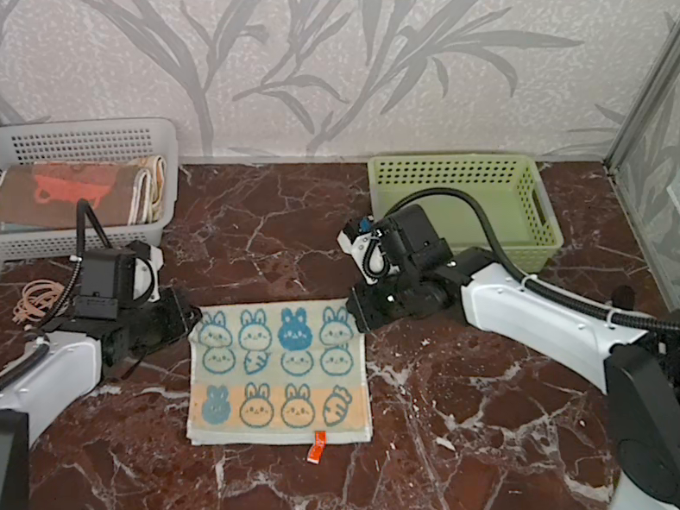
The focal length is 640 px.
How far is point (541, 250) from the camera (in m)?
1.042
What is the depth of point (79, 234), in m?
0.750
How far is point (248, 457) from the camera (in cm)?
88.7
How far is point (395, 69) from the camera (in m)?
1.139
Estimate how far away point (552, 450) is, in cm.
88.9
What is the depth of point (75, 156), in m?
1.205
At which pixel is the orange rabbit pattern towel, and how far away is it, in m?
(149, 196), 1.103 m
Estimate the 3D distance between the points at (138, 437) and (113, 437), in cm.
3.6
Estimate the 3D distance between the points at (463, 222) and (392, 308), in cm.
14.8
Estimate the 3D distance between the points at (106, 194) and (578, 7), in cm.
85.4
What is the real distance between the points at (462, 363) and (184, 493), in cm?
45.1
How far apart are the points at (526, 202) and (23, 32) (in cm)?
91.8
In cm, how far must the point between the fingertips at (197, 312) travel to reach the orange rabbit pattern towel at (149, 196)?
26.9
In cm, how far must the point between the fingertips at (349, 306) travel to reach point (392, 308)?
13.2
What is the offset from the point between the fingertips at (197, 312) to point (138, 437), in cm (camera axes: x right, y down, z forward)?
-7.9, 17.3, -2.8
